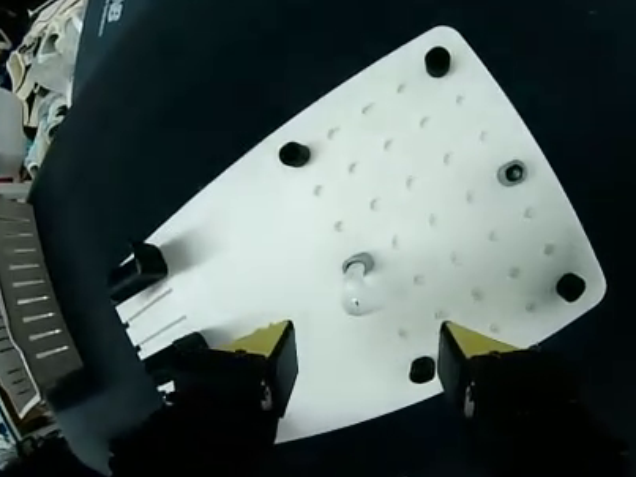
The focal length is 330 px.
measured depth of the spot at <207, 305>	193 millimetres.
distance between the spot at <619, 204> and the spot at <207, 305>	235 millimetres.
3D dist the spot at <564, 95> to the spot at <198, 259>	220 millimetres.
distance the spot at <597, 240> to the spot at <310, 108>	159 millimetres.
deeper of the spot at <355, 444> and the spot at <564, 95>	The spot at <355, 444>.
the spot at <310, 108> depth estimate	157 millimetres.
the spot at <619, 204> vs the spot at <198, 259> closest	The spot at <619, 204>.
